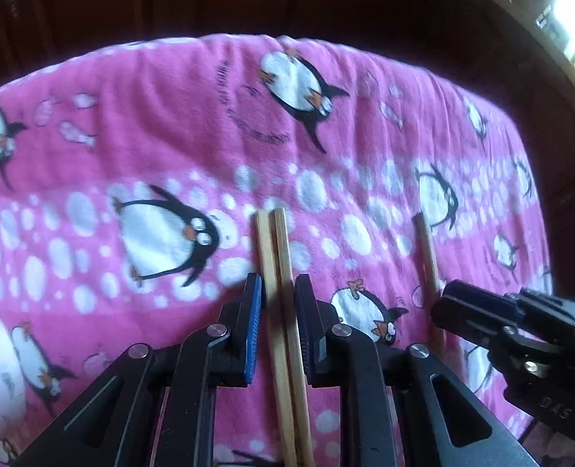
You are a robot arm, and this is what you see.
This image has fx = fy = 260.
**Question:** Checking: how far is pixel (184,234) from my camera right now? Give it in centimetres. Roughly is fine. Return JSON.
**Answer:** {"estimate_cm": 12}

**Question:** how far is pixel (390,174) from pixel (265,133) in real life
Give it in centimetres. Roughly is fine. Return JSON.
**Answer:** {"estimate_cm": 9}

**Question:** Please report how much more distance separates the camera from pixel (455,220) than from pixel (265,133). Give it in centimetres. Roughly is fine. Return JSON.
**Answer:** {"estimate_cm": 5}

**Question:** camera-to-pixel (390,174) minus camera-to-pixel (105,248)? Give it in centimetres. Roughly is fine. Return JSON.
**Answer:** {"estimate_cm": 5}

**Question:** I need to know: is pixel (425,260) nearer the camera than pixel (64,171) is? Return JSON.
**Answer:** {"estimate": false}

